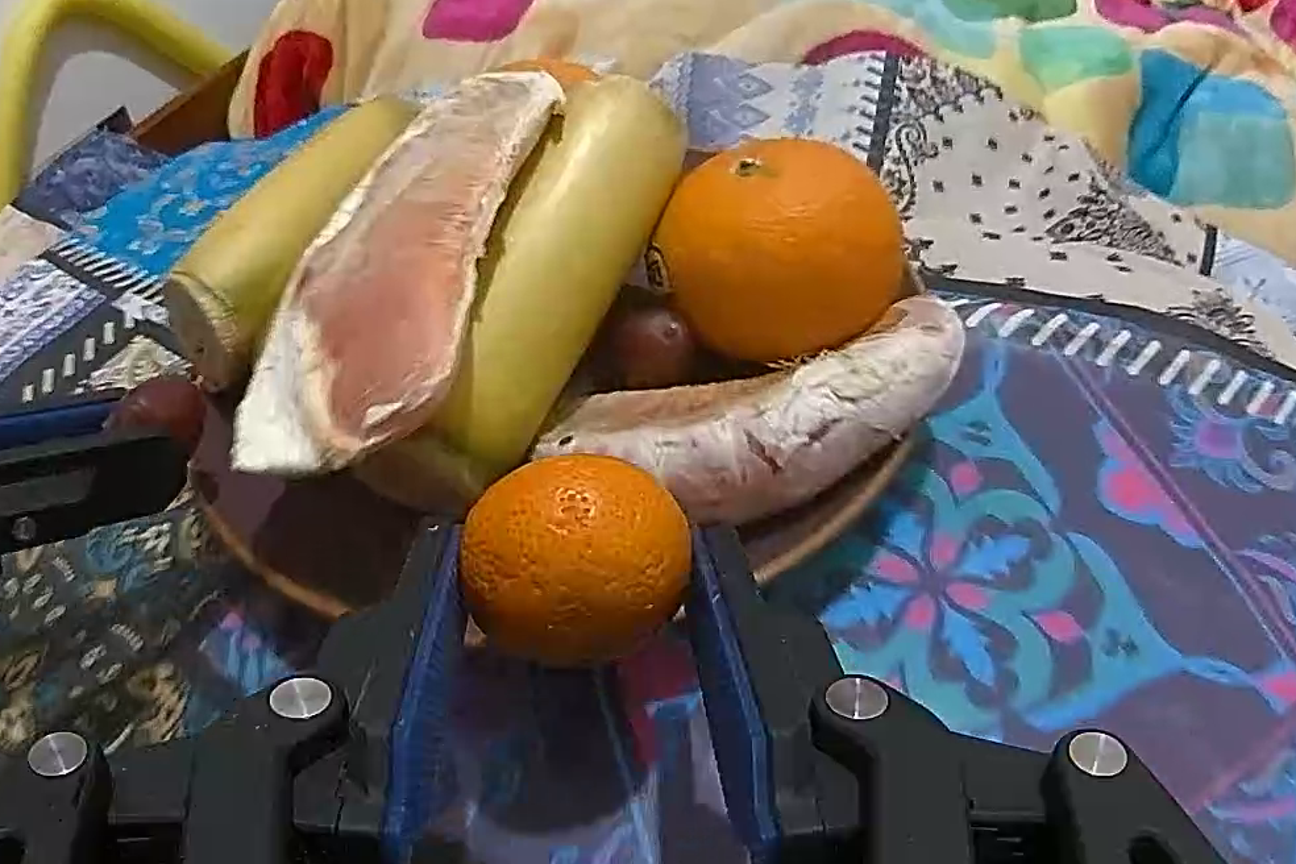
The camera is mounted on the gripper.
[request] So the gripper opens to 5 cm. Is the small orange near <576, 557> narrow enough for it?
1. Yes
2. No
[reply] 1
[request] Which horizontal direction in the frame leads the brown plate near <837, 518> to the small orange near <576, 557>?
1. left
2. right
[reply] 1
